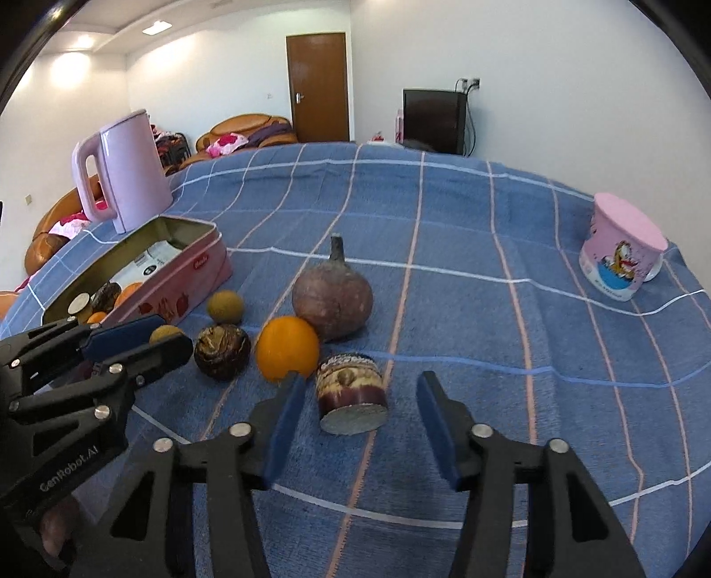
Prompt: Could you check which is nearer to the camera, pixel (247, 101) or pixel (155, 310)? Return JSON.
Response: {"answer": "pixel (155, 310)"}

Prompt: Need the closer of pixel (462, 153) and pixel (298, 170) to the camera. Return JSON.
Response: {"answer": "pixel (298, 170)"}

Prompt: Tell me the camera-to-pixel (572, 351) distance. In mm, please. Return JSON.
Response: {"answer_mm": 154}

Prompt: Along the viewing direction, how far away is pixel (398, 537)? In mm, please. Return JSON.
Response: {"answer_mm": 87}

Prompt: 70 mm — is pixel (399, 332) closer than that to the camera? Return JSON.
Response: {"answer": false}

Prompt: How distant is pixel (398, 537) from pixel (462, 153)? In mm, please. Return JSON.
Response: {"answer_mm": 1627}

